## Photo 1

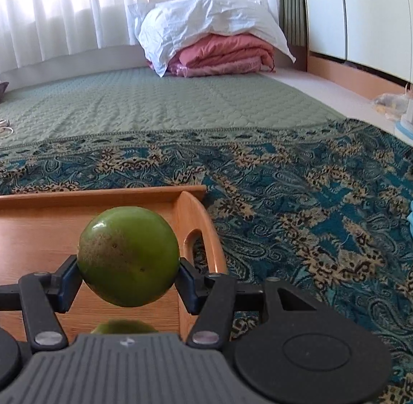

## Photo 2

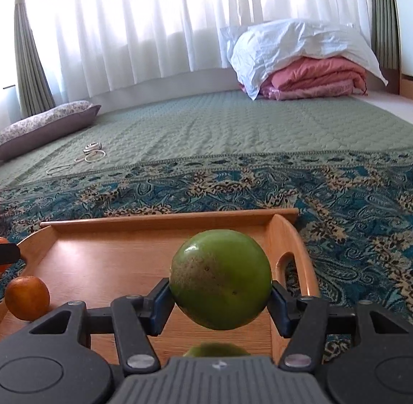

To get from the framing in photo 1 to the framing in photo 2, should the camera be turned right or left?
Left.
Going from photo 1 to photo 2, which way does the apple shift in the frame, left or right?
Right.
